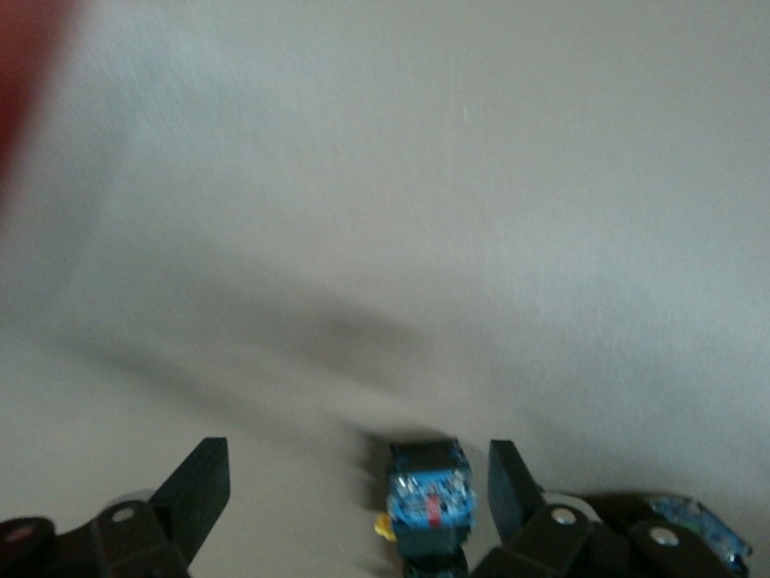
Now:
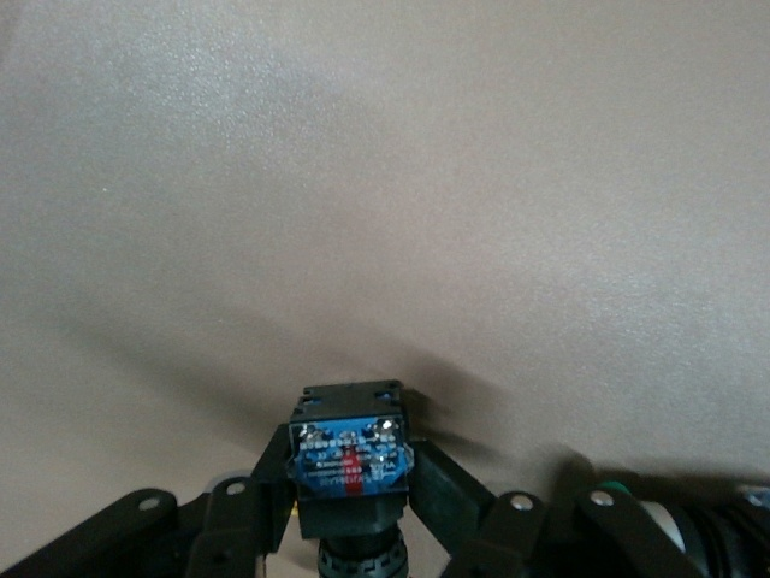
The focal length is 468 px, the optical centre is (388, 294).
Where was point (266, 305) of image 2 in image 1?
[303, 387]
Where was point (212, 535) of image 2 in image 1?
on the gripper
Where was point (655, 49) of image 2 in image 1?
[574, 203]
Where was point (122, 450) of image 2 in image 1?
hidden
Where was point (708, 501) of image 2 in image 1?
[624, 508]
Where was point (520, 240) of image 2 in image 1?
[487, 334]
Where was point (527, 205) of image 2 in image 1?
[491, 310]
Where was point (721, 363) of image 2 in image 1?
[629, 412]
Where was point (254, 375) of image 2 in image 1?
[294, 438]
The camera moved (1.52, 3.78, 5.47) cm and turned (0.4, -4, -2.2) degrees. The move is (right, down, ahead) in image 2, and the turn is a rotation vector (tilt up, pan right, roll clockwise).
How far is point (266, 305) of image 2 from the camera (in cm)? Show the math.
Match in image 1: (303, 387)
Lens distortion: small
With the camera's turn undone = (303, 387) rotated by (-0.4, 4, 2.2) degrees = (333, 387)
Shift in y = 387 - 305 = 82 px
Pixels from centre = 387 - 294 = 93 px
Depth = (focal length * move down - pixels from centre * move ahead) / shift = (468 * 3.78 - 93 * 5.47) / 82 = (1769.04 - 508.71) / 82 = 1260.33 / 82 = 15.4 cm
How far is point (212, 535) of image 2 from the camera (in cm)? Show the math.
Match in image 1: it moves with the camera, so can't triangulate
Depth by eye ≈ 9.2 cm
